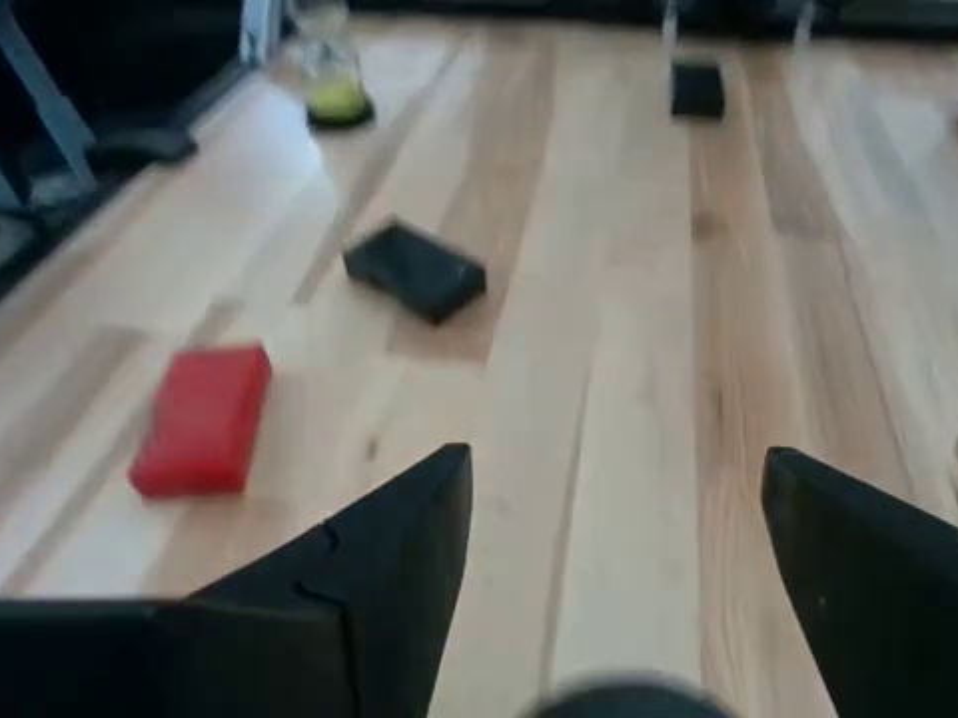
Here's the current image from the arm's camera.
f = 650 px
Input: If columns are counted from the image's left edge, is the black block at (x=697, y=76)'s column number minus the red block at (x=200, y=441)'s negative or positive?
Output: positive
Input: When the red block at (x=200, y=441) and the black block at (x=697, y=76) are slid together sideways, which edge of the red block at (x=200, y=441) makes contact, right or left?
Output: right
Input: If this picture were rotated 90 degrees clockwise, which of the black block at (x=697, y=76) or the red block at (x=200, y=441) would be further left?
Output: the red block
